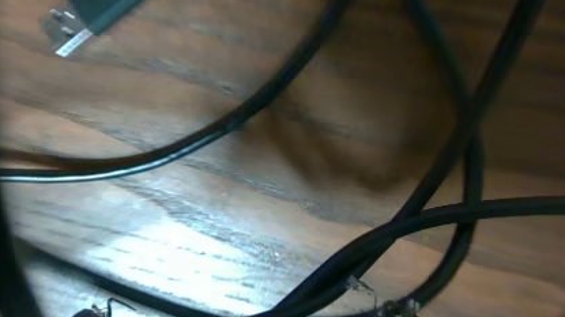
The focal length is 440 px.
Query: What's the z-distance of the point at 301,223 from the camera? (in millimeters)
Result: The camera is 140 mm from the point at 301,223.
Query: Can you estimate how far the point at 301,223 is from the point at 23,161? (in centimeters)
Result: approx 9.5 cm
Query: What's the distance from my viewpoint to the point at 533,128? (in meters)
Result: The point at 533,128 sits about 0.133 m away.
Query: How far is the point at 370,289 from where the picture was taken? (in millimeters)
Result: That's 144 mm.
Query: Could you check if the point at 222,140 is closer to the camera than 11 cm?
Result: No.
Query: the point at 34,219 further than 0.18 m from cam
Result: No.
